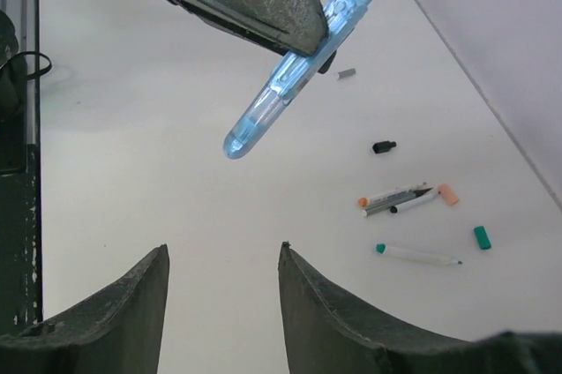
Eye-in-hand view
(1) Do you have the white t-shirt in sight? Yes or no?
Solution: no
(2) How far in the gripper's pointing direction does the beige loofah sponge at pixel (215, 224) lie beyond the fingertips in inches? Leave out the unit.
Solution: not visible
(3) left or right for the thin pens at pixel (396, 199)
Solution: right
